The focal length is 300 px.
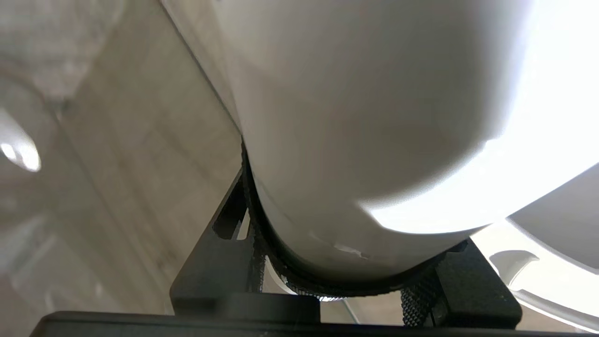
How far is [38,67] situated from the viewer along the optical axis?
0.479 metres

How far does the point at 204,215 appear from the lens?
507mm
